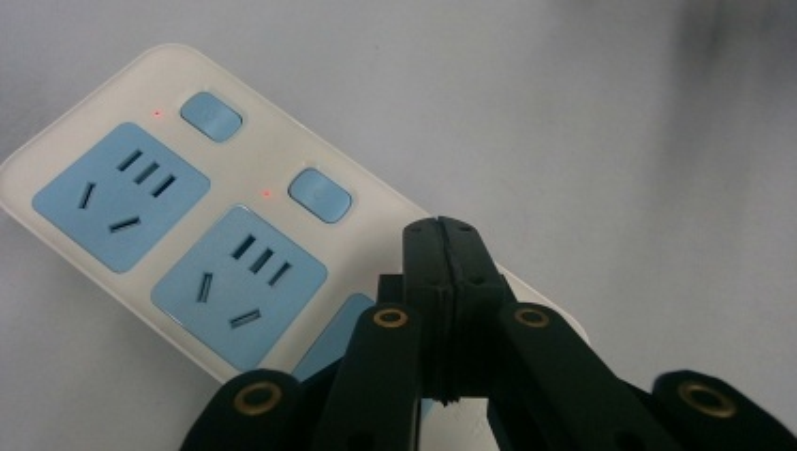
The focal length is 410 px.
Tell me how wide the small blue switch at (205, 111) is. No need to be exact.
1 cm
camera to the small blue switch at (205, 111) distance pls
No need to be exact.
13 cm
